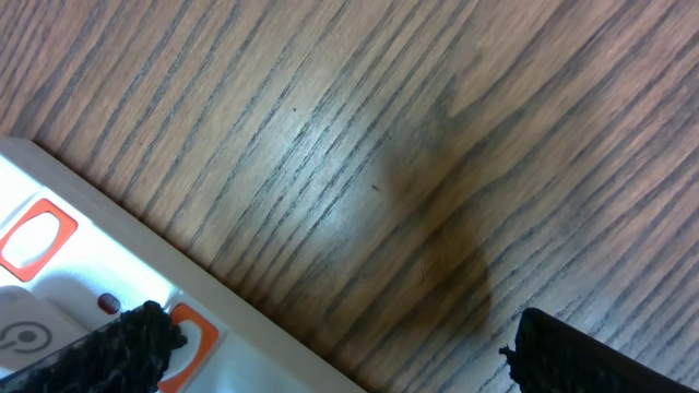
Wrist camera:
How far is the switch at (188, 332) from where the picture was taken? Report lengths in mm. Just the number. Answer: 101
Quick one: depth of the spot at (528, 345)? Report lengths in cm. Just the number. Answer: 9.0
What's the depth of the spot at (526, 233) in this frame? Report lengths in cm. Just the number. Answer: 10.8
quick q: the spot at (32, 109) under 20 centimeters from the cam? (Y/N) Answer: Y.
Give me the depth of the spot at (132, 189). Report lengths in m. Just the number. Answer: 0.124
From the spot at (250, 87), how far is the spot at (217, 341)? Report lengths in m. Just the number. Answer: 0.079
